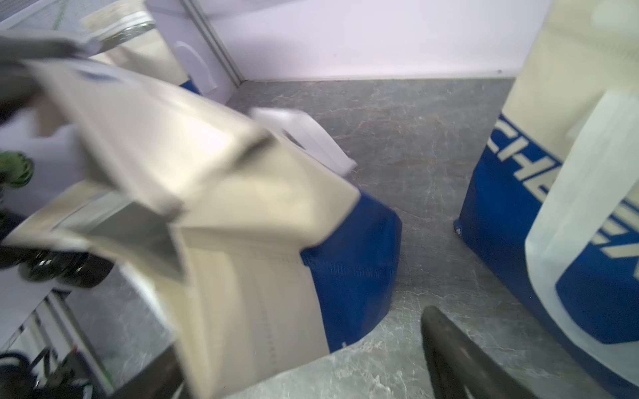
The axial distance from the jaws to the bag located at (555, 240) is 56 mm.
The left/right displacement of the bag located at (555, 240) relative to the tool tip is 152 mm to the right.
